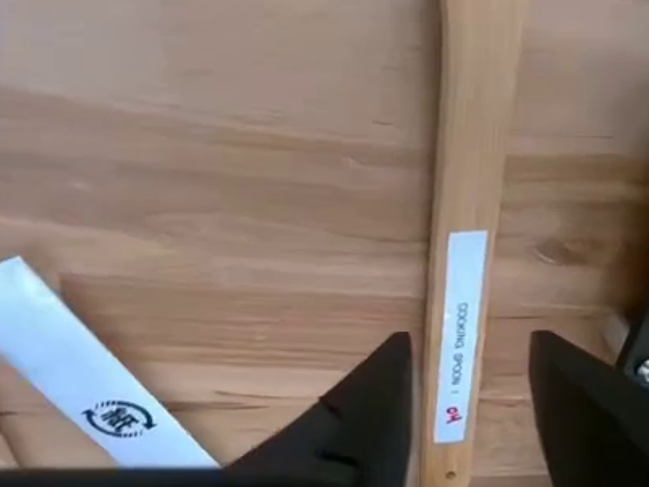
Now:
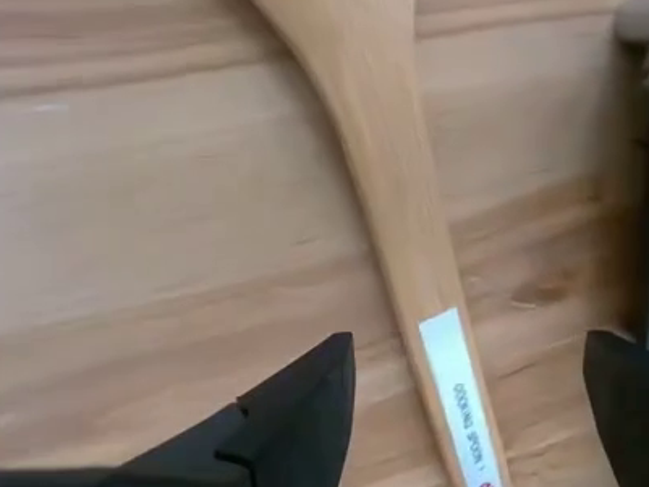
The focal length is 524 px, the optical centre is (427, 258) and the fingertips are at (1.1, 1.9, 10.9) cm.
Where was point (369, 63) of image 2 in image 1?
out of view
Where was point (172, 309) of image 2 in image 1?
[247, 141]
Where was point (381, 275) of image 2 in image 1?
[432, 179]
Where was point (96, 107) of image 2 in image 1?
out of view
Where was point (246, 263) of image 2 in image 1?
[325, 124]
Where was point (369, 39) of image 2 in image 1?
out of view
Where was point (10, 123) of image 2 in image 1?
out of view
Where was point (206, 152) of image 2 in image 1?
[326, 12]
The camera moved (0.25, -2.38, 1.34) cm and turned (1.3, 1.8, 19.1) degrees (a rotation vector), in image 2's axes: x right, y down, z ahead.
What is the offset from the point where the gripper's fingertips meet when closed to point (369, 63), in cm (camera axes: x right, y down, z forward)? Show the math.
Match in image 1: out of view, so can't triangulate
Depth by eye ≈ 12.1 cm
Right of the camera = (x − centre x) × depth / focal length = (369 − 427) × 12.1 / 524 = -1.3 cm
Down from the camera = (y − centre y) × depth / focal length = (63 − 258) × 12.1 / 524 = -4.5 cm
Offset = (right, down, depth) − fingertips = (-1.3, -4.5, 12.1) − (1.1, 1.9, 10.9) = (-2.4, -6.4, 1.2) cm
If I closed now, would that point be between the fingertips? no
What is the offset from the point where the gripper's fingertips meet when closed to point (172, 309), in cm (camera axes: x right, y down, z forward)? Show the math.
Match in image 1: (247, 141)
Lens distortion: small
With the camera's turn undone = (247, 141) rotated by (-1.3, -1.8, -19.1) degrees = (203, 220)
Disparity in y = 220 − 309 = -89 px
Pixels from centre = 220 − 258 = -38 px
Depth = (focal length × move down − pixels from centre × move ahead) / disparity = (524 × (-2.38) − (-38) × 1.34) / (-89) = (-1247.12 − (-50.92)) / (-89) = -1196.2 / (-89) = 13.4 cm
Right of the camera = (x − centre x) × depth / focal length = (172 − 427) × 13.4 / 524 = -6.5 cm
Down from the camera = (y − centre y) × depth / focal length = (309 − 258) × 13.4 / 524 = 1.3 cm
Offset = (right, down, depth) − fingertips = (-6.5, 1.3, 13.4) − (1.1, 1.9, 10.9) = (-7.6, -0.6, 2.5) cm
If I closed now, would that point be between the fingertips? no
